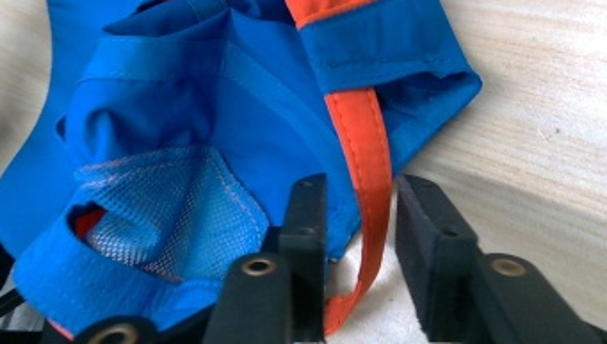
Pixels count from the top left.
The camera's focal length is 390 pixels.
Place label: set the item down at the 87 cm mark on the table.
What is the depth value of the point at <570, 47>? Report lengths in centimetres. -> About 10.7 cm
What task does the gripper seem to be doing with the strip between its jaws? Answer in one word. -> Grasping
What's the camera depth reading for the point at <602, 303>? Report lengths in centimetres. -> About 9.3 cm
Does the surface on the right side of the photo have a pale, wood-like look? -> Yes, it does.
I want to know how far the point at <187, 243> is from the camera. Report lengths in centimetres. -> About 15.4 cm
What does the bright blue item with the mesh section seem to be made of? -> It seems to be made of woven fabric with some mesh netting.
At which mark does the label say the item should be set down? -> 87 cm
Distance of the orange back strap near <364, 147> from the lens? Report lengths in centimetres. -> About 8.9 cm
